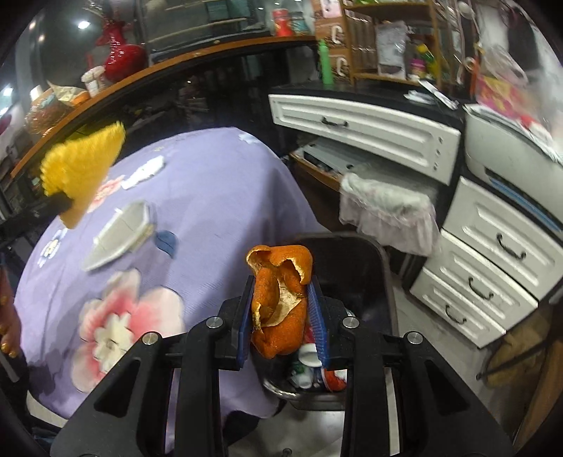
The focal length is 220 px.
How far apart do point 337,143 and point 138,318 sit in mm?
966

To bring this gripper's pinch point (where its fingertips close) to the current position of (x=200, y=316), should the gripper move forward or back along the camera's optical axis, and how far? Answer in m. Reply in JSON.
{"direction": "forward", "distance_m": 0.027}

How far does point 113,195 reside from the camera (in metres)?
0.375

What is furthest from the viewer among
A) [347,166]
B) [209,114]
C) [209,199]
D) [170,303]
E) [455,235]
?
[209,114]

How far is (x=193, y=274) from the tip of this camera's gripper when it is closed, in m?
0.097

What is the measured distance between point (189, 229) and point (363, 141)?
570 millimetres

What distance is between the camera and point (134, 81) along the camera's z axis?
0.505 meters

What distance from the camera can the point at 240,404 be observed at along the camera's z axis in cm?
20.3

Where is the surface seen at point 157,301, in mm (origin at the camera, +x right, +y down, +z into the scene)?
(-113, 67, 164)

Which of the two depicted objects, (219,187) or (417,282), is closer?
(219,187)

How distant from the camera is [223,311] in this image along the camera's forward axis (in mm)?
87

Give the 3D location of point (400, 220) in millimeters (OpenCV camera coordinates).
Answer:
(352, -22, 573)

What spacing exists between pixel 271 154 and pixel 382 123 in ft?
1.190

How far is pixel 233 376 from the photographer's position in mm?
182

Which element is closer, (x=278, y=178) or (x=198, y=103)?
(x=278, y=178)

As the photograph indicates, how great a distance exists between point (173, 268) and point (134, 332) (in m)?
0.076

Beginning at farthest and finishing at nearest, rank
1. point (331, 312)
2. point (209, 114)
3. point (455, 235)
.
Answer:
1. point (209, 114)
2. point (455, 235)
3. point (331, 312)

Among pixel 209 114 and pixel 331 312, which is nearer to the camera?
pixel 331 312

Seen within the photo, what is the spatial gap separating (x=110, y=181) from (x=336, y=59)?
968 millimetres

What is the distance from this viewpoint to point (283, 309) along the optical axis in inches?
4.30

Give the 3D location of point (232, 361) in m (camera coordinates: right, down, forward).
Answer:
(-0.017, 0.046, 0.063)

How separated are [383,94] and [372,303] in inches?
22.06

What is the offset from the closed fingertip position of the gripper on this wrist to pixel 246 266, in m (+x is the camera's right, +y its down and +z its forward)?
(-0.035, 0.000, 0.074)

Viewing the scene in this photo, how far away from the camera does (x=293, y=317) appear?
0.358 feet

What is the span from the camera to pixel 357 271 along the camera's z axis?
0.446 metres

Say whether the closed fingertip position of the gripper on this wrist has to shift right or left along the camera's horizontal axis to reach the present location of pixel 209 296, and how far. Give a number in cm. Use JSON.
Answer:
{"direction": "left", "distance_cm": 6.1}

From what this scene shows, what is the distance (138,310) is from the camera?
6.24 inches
